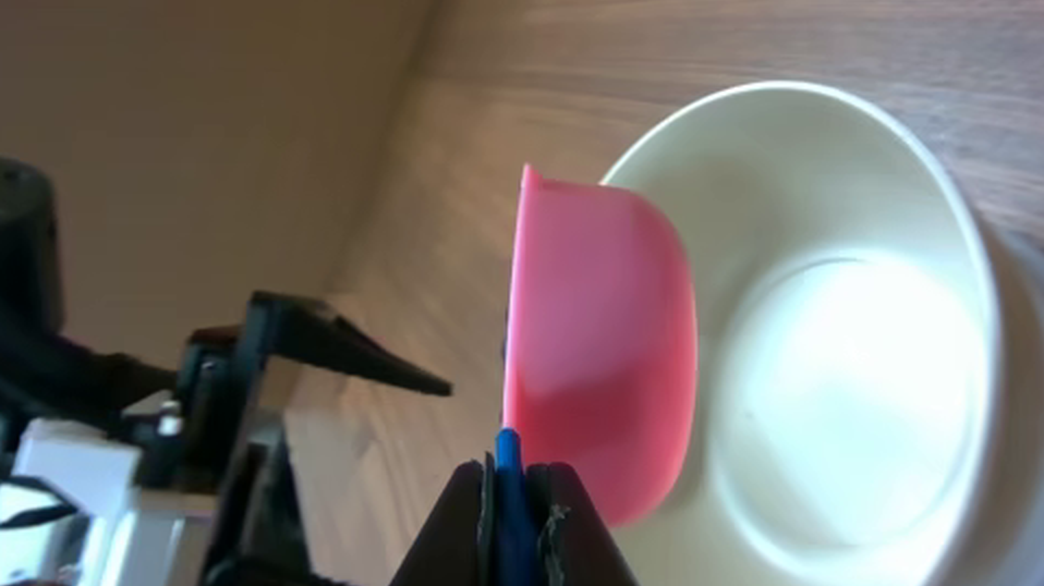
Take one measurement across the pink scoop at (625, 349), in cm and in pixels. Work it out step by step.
True size ~ 3.5 cm
Edge pixels: (509, 341), (694, 355)
Size in pixels = sqrt((694 - 509)**2 + (355 - 341)**2) = 186 px
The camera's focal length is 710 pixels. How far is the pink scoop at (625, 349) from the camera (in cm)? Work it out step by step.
Distance from the camera = focal length * true size / size in pixels = 710 * 3.5 / 186 = 13.4 cm
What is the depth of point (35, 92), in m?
0.750
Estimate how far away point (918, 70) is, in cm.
27.8
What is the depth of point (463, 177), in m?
0.659
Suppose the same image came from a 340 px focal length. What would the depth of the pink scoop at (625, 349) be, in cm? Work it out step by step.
Distance from the camera = focal length * true size / size in pixels = 340 * 3.5 / 186 = 6.4 cm
